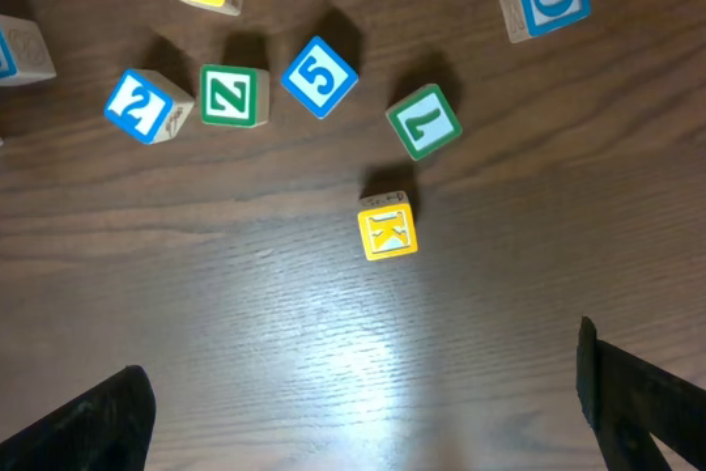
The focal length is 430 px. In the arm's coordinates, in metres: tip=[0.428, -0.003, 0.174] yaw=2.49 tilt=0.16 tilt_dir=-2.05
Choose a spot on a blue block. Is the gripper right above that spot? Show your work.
Blue block: pixel (139, 105)
Spot straight below the gripper: (360, 222)
Gap right in the image ≈ -0.118 m
Gap up in the image ≈ 0.064 m
Image right, in the arm's axes = (cos(yaw), sin(yaw)) = (cos(2.49), sin(2.49)) = (-0.795, 0.606)
Image up, in the arm's axes = (-sin(yaw), cos(yaw)) = (-0.606, -0.795)
Move = gap right × image right + gap up × image up = -0.118 × (-0.795, 0.606) + 0.064 × (-0.606, -0.795) = (0.055, -0.122) m
Goal = tip + move = (0.428, -0.003) + (0.055, -0.122) = (0.483, -0.125) m
Distance to move = √(0.055² + (-0.122)²) = 0.134 m
Lined up (within 0.02 m)? 0.134 ≥ 0.02, so no
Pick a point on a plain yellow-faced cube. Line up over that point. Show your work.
Plain yellow-faced cube: pixel (386, 216)
Spot straight below the gripper: (360, 222)
Gap right in the image ≈ 0.015 m
Gap up in the image ≈ 0.004 m
Image right, in the arm's axes = (cos(yaw), sin(yaw)) = (cos(2.49), sin(2.49)) = (-0.795, 0.606)
Image up, in the arm's axes = (-sin(yaw), cos(yaw)) = (-0.606, -0.795)
Move = gap right × image right + gap up × image up = 0.015 × (-0.795, 0.606) + 0.004 × (-0.606, -0.795) = (-0.014, 0.006) m
Goal = tip + move = (0.428, -0.003) + (-0.014, 0.006) = (0.414, 0.003) m
Distance to move = √((-0.014)² + 0.006²) = 0.015 m
Already lined up (within 0.02 m)? 0.015 < 0.02, so yes
